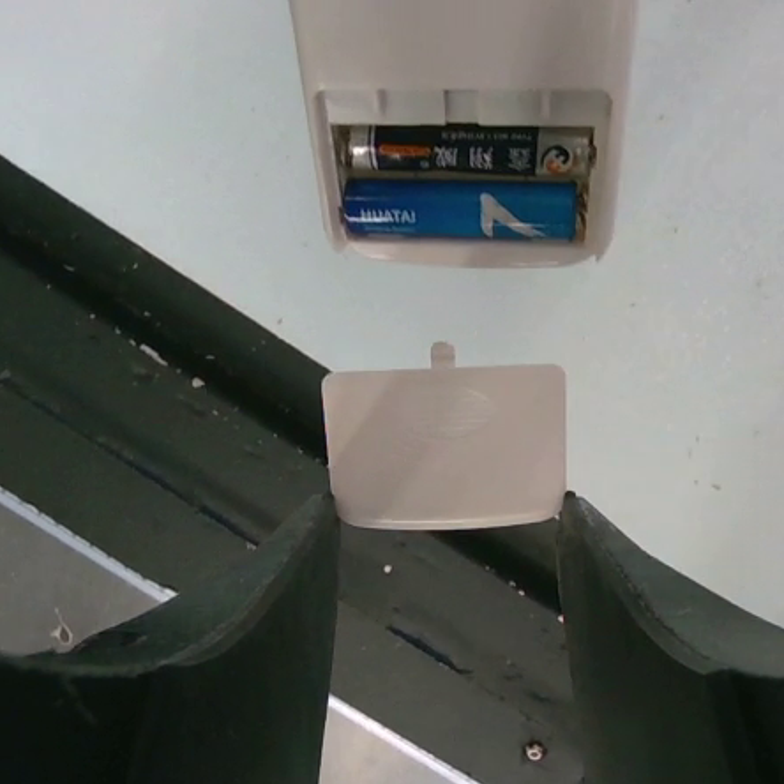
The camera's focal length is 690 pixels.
1. What does the battery cover measure across?
5.1 centimetres
2. Of the two, the bright blue battery at column 380, row 207 and the battery cover, which one is farther back?
the battery cover
3. How long is the bright blue battery at column 380, row 207 physically?
4.2 centimetres
4. Tell me the actual length of the dark battery at column 454, row 149.
4.2 centimetres
5. So how far is the dark battery at column 454, row 149 from the battery cover at column 442, row 445?
5.9 centimetres
